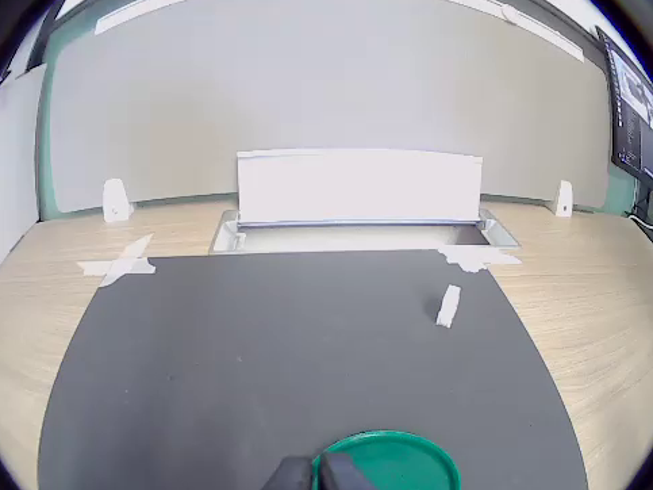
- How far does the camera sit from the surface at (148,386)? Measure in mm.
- The surface at (148,386) sits about 218 mm away.
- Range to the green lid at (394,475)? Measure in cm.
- Looks like 16.7 cm.
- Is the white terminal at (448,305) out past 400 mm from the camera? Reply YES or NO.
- NO
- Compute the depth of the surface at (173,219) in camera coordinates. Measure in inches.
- Looks like 17.7 in.
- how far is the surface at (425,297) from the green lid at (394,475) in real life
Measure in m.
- Roughly 0.177 m in a straight line.
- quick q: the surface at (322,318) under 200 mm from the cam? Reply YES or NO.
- NO
